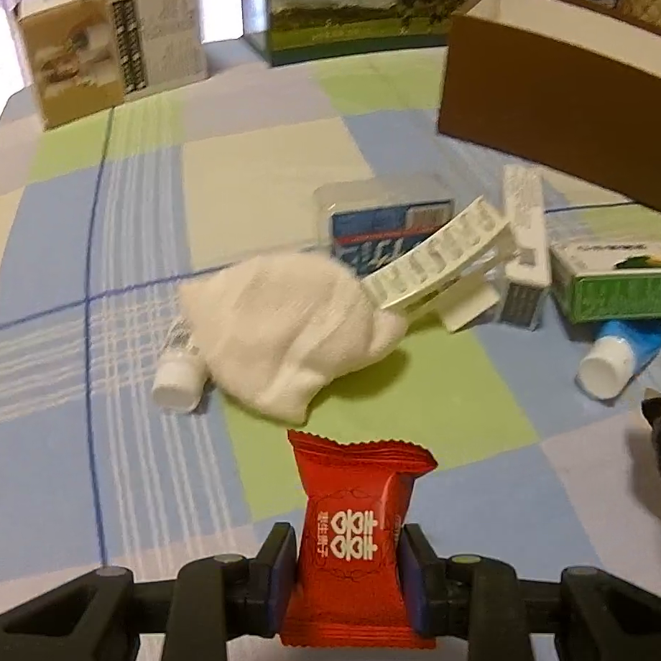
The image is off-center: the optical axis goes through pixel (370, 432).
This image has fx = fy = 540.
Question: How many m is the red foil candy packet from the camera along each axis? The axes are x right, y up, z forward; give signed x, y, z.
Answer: (-0.001, -0.051, 0.136)

